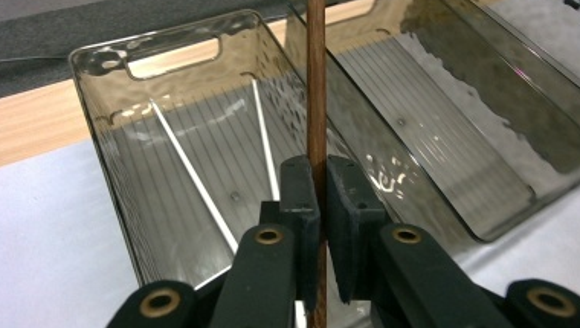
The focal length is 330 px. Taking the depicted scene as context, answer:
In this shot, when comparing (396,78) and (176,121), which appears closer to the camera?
(176,121)

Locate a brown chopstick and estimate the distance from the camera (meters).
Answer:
[316, 69], 0.087 meters

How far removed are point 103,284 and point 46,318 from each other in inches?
1.49

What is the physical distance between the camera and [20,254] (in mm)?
241

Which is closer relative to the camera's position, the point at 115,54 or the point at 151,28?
the point at 115,54

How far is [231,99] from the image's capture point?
33.1cm

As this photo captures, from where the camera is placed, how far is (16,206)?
0.842 ft

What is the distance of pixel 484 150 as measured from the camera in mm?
337

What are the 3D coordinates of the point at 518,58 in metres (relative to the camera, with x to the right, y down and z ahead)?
(0.222, -0.103, 0.319)

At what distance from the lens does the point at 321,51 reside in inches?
3.41

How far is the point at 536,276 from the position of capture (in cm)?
28.3

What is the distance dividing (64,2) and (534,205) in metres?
1.615

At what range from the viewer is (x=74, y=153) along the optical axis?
285 mm

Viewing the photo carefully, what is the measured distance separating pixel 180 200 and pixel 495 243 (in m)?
0.274

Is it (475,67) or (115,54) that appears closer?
(115,54)

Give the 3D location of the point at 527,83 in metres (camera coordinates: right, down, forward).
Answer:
(0.208, -0.071, 0.287)

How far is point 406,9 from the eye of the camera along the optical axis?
15.12 inches

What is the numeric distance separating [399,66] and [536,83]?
13.5 cm
